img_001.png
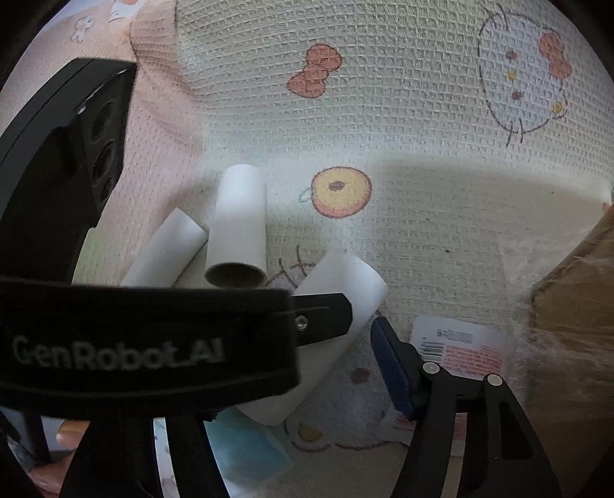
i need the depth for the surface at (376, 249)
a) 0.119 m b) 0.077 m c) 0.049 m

a) 0.119 m

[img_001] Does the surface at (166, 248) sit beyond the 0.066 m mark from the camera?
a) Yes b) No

a) Yes

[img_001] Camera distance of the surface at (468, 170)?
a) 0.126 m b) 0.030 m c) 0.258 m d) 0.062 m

a) 0.126 m

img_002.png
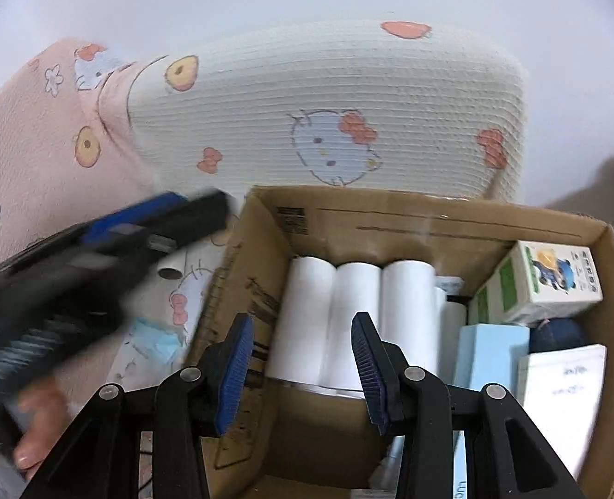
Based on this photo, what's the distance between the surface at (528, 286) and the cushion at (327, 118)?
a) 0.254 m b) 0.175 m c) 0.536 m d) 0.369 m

a) 0.254 m

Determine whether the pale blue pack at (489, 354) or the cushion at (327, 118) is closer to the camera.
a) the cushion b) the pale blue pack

b) the pale blue pack

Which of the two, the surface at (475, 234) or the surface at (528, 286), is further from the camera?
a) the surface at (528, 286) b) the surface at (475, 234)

b) the surface at (475, 234)

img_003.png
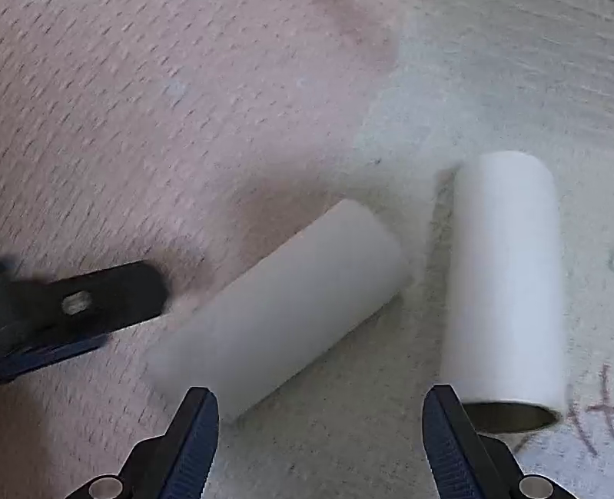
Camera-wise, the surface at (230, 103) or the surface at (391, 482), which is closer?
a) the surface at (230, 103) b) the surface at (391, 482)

b) the surface at (391, 482)

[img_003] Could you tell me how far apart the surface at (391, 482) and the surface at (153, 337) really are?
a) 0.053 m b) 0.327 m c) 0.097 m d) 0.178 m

c) 0.097 m

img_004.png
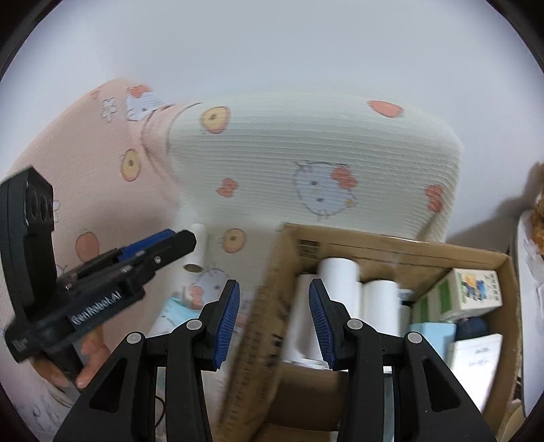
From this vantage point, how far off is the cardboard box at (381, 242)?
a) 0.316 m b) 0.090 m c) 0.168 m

c) 0.168 m

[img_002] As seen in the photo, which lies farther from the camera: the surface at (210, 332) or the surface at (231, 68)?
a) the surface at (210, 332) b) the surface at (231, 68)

b) the surface at (231, 68)

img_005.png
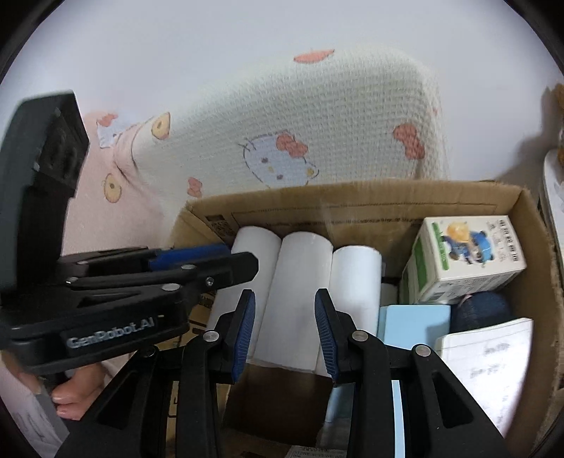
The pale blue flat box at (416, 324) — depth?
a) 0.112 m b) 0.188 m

a) 0.112 m

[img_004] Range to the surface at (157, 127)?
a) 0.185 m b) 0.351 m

b) 0.351 m

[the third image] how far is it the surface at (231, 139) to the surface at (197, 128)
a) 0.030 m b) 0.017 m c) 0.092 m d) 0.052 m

b) 0.017 m

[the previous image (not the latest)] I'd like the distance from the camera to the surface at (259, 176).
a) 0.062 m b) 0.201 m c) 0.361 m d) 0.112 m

c) 0.361 m

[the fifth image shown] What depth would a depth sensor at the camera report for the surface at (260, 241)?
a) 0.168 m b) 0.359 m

a) 0.168 m

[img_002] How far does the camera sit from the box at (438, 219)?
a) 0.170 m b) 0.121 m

a) 0.170 m

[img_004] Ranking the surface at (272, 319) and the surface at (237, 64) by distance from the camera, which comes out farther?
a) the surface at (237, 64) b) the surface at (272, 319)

a) the surface at (237, 64)

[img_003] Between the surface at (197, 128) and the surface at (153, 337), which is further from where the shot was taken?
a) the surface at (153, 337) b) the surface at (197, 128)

b) the surface at (197, 128)

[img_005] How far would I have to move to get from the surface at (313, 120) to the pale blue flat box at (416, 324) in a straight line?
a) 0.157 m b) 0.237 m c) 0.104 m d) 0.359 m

b) 0.237 m

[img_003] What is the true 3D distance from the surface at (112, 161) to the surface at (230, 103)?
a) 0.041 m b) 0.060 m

b) 0.060 m

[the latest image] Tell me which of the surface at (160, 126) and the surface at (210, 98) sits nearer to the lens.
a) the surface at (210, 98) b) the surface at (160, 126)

a) the surface at (210, 98)

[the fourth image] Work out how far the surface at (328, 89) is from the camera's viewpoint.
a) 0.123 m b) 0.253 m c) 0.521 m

b) 0.253 m

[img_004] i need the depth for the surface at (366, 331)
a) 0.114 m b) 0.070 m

b) 0.070 m

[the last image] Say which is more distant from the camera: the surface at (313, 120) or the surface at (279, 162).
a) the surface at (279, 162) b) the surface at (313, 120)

a) the surface at (279, 162)

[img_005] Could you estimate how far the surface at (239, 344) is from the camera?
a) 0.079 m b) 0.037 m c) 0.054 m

a) 0.079 m

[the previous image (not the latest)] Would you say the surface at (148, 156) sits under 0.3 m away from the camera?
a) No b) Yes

a) No

